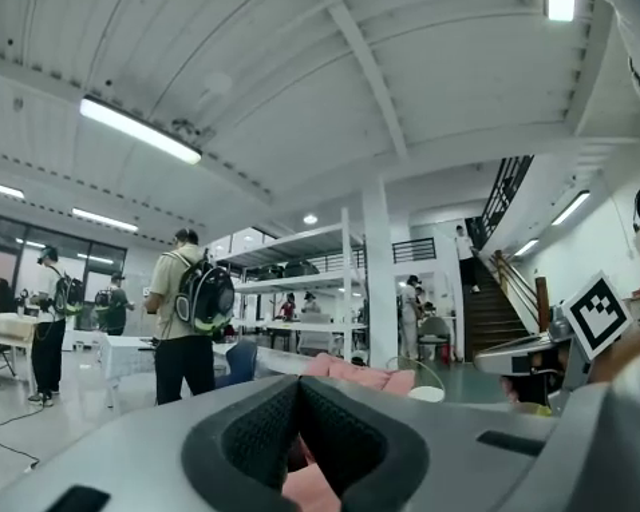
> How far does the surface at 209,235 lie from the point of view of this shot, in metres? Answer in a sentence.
Relative to the camera, the surface at 209,235 sits at a depth of 3.936 metres.
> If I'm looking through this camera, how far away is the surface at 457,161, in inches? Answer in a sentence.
The camera sees the surface at 457,161 at a depth of 74.8 inches.
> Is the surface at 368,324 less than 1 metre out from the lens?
no
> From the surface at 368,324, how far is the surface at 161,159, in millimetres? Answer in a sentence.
In the real scene, the surface at 368,324 and the surface at 161,159 are separated by 3111 millimetres, point to point.
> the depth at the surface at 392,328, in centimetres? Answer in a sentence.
In camera coordinates, the surface at 392,328 has a depth of 175.2 centimetres.
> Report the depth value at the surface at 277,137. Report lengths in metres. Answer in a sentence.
Measured from the camera, the surface at 277,137 is 2.025 metres away.
